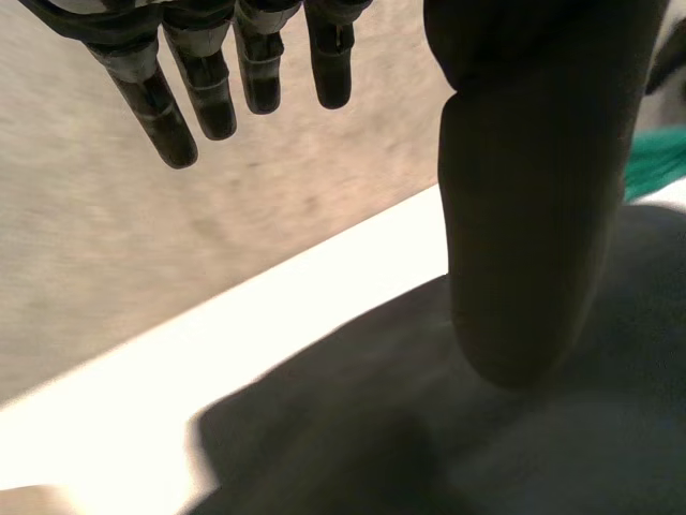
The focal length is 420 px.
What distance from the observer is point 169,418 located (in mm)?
390

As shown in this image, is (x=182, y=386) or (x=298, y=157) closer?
(x=182, y=386)

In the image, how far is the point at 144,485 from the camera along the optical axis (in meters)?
0.320

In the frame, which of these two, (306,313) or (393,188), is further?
(393,188)

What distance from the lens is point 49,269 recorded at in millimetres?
542

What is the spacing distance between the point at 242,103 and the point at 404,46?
0.347 m

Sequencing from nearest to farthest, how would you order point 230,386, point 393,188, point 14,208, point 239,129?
point 230,386, point 14,208, point 239,129, point 393,188

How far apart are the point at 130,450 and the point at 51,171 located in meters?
0.369

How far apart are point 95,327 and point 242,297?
0.669 ft

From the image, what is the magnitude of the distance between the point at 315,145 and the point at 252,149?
114mm

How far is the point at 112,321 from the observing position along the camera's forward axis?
0.591 m

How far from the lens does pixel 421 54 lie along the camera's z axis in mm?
812

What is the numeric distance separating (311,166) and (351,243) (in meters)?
0.150

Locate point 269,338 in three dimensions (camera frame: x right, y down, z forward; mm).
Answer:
(-84, 88, 476)

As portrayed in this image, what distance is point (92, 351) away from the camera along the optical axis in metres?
0.584

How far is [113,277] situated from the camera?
0.584 m

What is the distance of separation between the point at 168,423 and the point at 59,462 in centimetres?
10.5

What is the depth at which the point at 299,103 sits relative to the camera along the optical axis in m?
0.691

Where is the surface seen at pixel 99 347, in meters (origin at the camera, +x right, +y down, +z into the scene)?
(-0.344, 0.121, 0.587)

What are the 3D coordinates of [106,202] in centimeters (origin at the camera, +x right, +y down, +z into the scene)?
(-32.1, -8.0, 56.4)

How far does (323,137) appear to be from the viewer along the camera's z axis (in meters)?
0.726

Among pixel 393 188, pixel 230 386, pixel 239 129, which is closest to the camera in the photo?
pixel 230 386

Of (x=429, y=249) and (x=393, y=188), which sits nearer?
(x=429, y=249)
